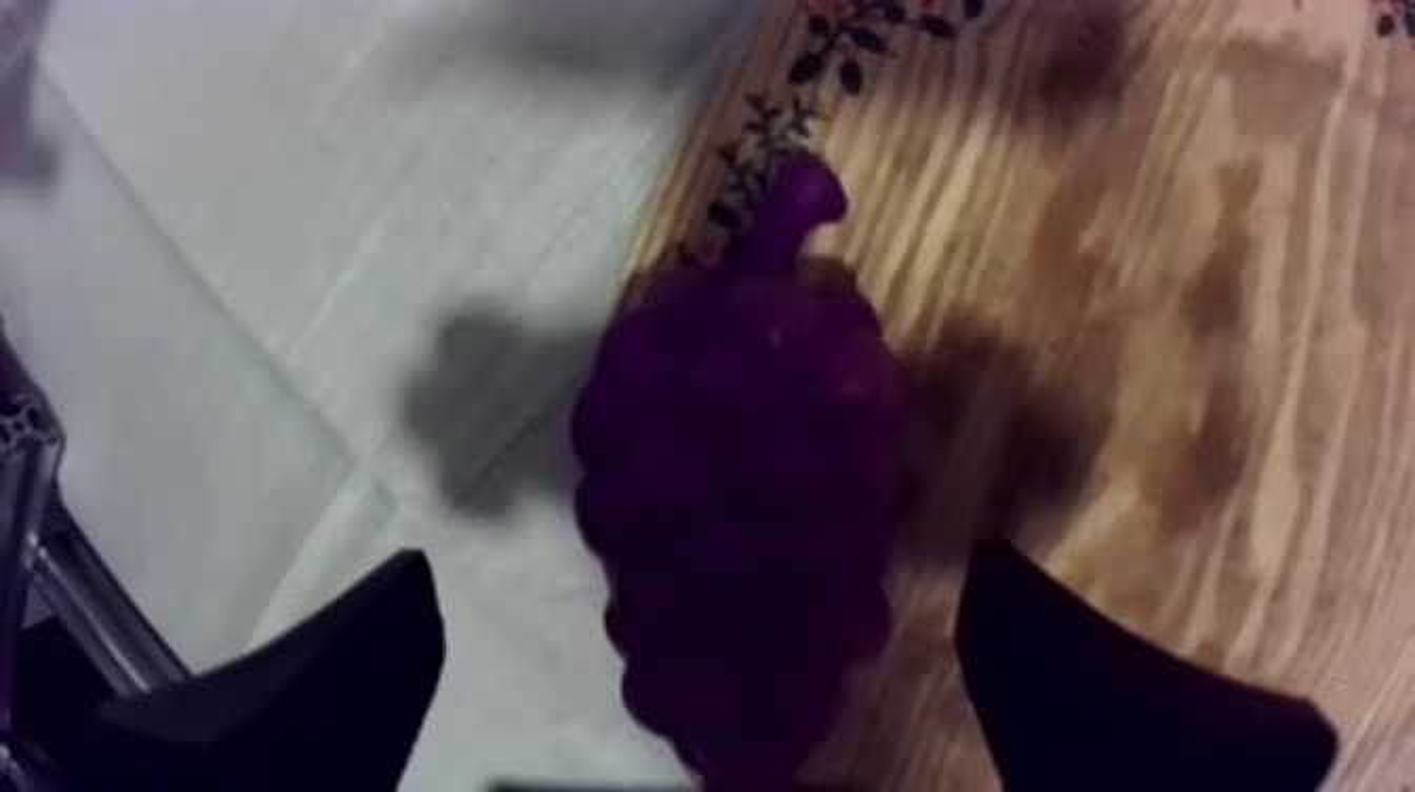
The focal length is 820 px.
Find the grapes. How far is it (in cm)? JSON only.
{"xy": [738, 453], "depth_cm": 13.2}
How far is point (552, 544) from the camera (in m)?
0.198
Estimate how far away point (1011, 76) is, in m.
0.161
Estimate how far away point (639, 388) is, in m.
0.138
